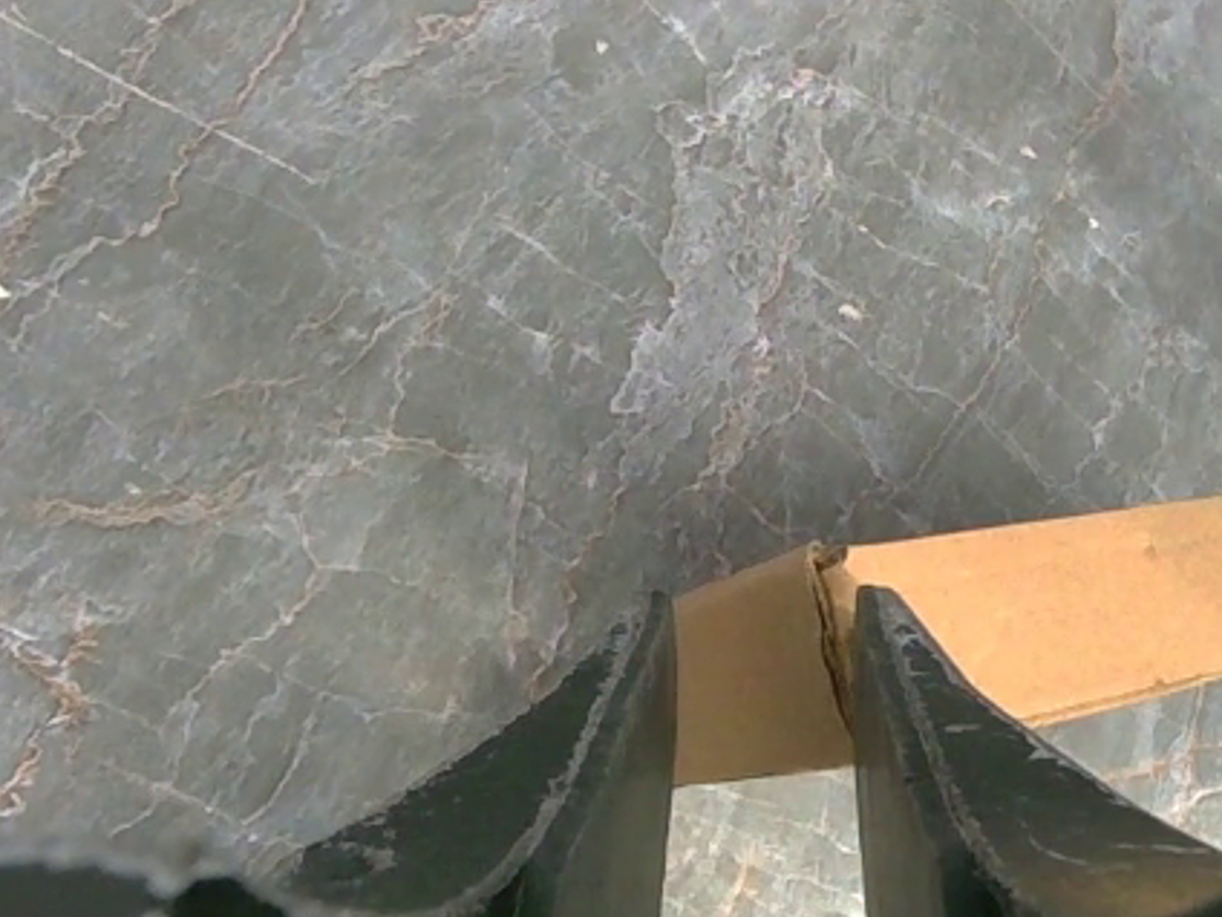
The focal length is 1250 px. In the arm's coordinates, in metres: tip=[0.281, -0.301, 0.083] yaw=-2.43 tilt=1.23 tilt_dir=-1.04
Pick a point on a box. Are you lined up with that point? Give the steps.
Box: at (1108, 607)
Spot straight below the gripper: (701, 642)
Error right in the picture: about 0.052 m
Error up in the picture: about 0.005 m
Picture right, in the arm's axes = (cos(yaw), sin(yaw)) = (cos(-2.43), sin(-2.43)) = (-0.757, -0.653)
Picture up, in the arm's axes = (-sin(yaw), cos(yaw)) = (0.653, -0.757)
Move = error right * picture right + error up * picture up = 0.052 * (-0.757, -0.653) + 0.005 * (0.653, -0.757) = (-0.036, -0.038) m
New position = tip + move = (0.281, -0.301) + (-0.036, -0.038) = (0.245, -0.339) m
Distance to move = sqrt((-0.036)^2 + (-0.038)^2) = 0.052 m
Lined up (within 0.02 m)? 0.052 >= 0.02, so no
